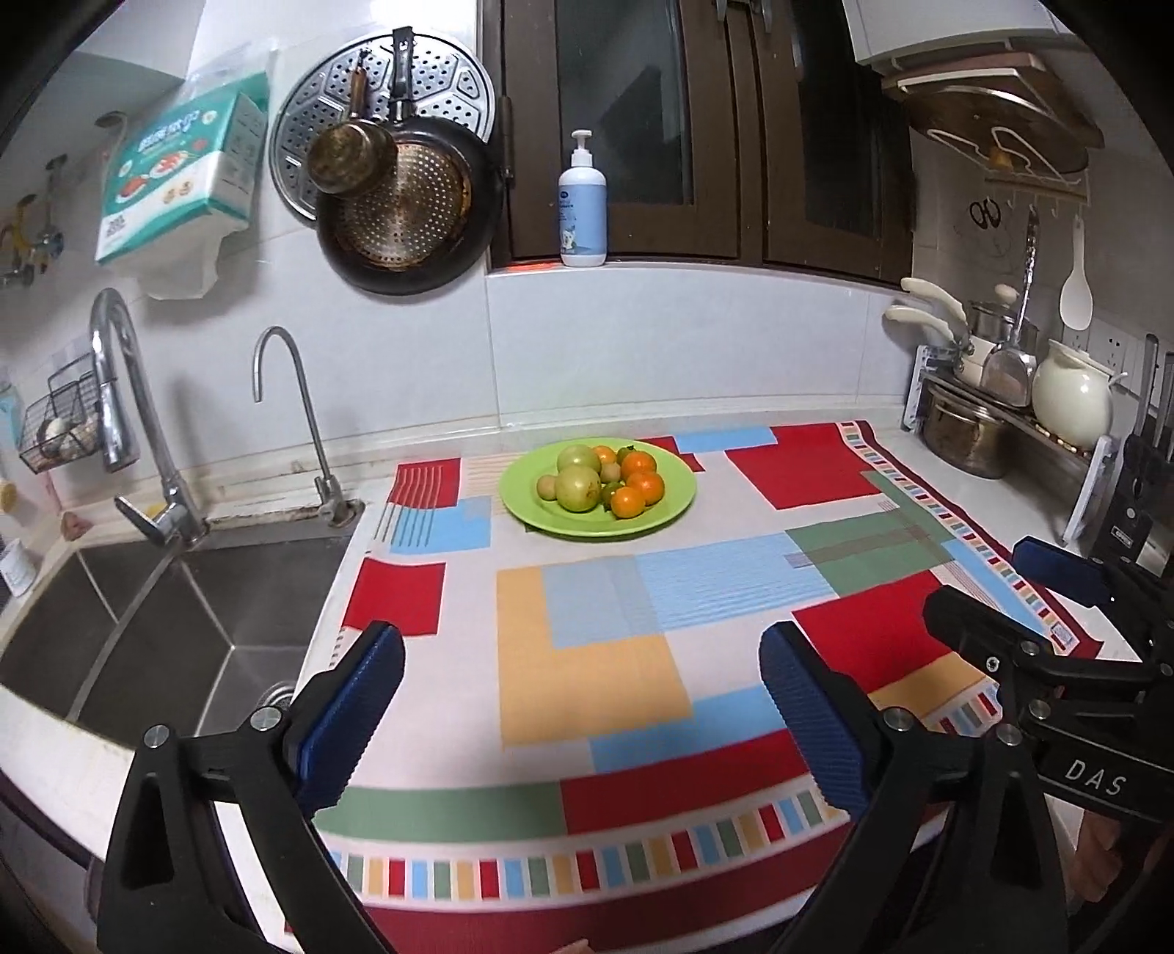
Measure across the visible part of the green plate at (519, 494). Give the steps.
Actual size ≈ 22.0 cm
Edge pixels: (499, 488), (695, 488)
Size in the image = 695 - 499 = 196 px
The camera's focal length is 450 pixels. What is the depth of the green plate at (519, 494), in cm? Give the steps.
Depth = focal length * actual size / size in the image = 450 * 22.0 / 196 = 50.5 cm
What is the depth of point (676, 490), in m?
0.495
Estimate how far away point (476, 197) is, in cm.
40.9
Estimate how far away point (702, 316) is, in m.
0.561
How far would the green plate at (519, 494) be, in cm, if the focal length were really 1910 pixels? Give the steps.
Depth = focal length * actual size / size in the image = 1910 * 22.0 / 196 = 214.4 cm
